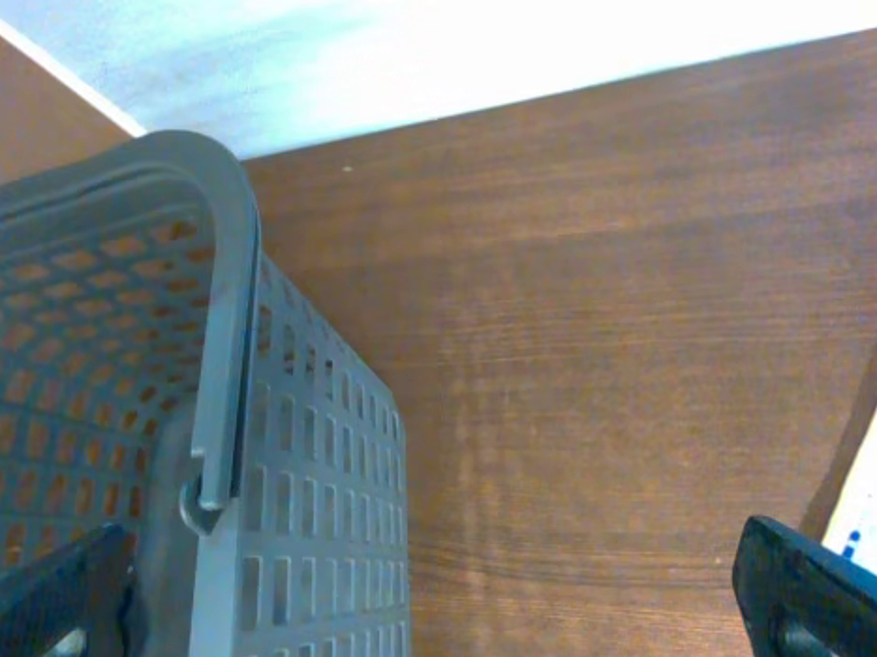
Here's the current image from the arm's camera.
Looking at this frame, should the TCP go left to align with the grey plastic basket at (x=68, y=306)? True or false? True
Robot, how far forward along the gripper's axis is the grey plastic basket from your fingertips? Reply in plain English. In the pointing direction, the distance still to close between the jaws and the grey plastic basket is 284 millimeters.
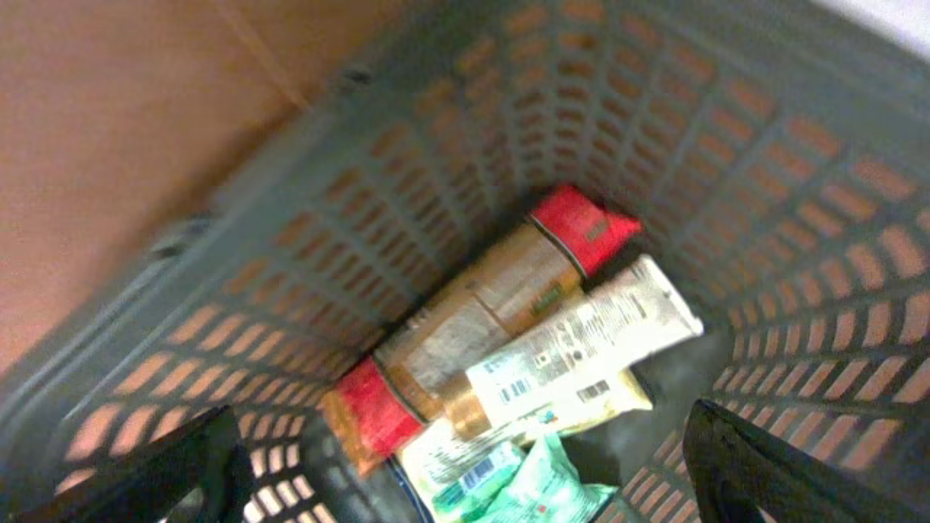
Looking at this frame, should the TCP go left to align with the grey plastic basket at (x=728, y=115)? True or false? False
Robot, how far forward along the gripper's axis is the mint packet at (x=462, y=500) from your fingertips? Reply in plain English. In the pointing direction, the distance still to close between the jaws and the mint packet at (x=462, y=500) is 184 millimeters.
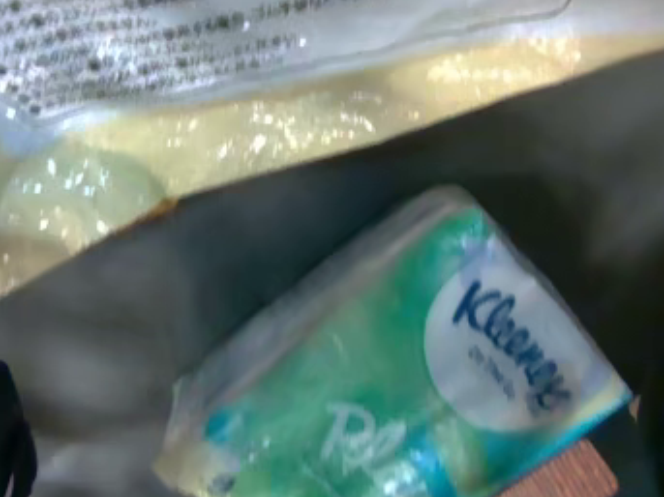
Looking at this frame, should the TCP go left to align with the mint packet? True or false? False
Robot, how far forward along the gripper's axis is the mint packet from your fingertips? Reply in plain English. In the pointing direction, the distance still to close between the jaws and the mint packet is 5 millimeters.
